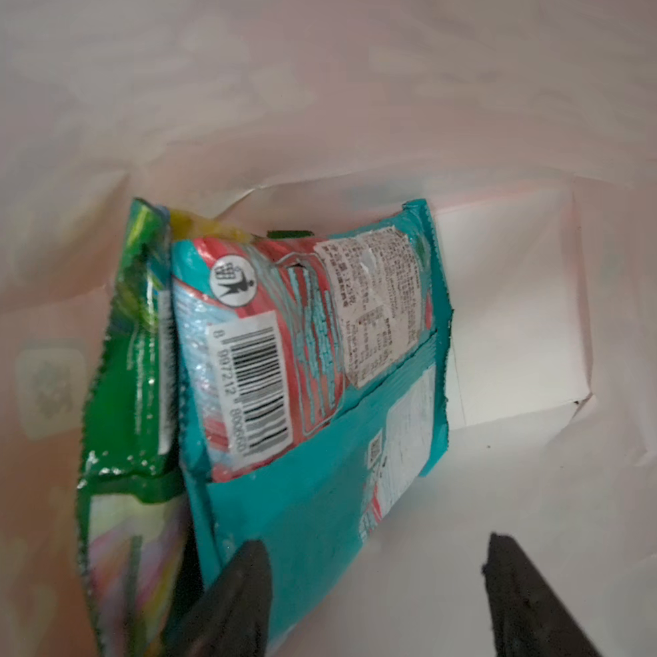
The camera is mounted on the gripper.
Which direction, right or left, would a robot push the green packet located at (138, 564) to get it to the teal packet located at (312, 322)?

right

Approaching the green packet located at (138, 564): gripper down or up in the image?

down

Determine whether the green packet located at (138, 564) is down or up from the teal packet located at (312, 322) in the image.

down

